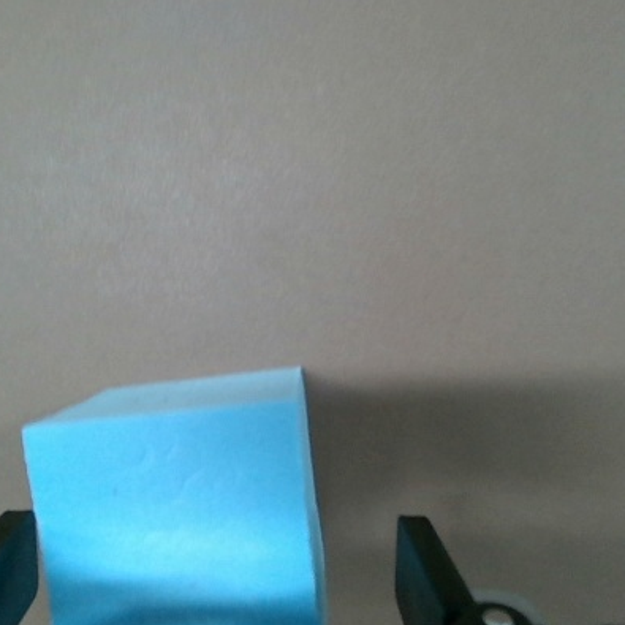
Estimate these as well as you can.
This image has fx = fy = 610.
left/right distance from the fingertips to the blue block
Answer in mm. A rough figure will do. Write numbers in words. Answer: left: eight millimetres
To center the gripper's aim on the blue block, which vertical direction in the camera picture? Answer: up
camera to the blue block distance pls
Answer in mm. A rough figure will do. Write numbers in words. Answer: one hundred thirty millimetres
